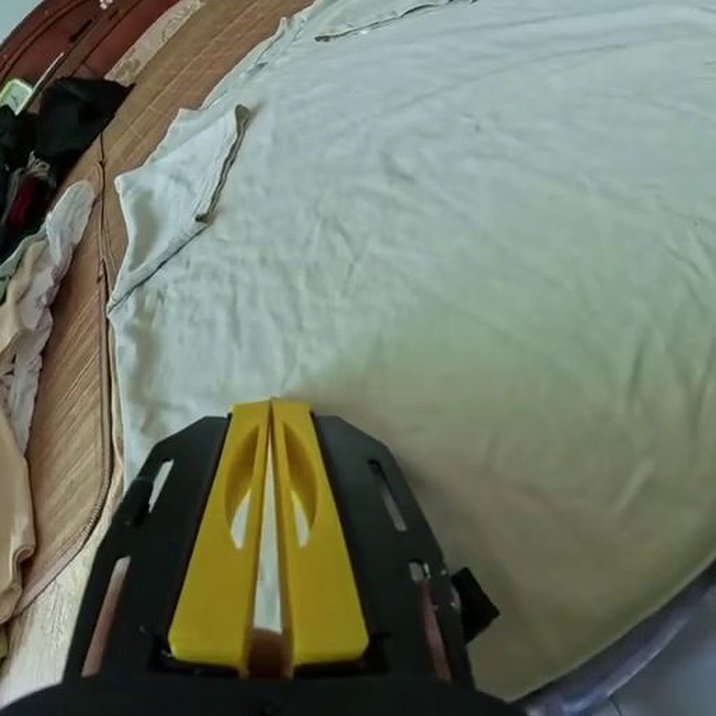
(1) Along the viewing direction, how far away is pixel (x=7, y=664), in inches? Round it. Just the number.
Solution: 8
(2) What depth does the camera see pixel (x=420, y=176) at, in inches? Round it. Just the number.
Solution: 8
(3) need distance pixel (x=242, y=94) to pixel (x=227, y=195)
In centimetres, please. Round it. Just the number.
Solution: 22
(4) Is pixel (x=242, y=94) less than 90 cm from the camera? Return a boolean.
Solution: True
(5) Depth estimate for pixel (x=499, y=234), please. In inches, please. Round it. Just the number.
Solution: 6
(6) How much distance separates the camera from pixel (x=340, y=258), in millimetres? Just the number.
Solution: 208
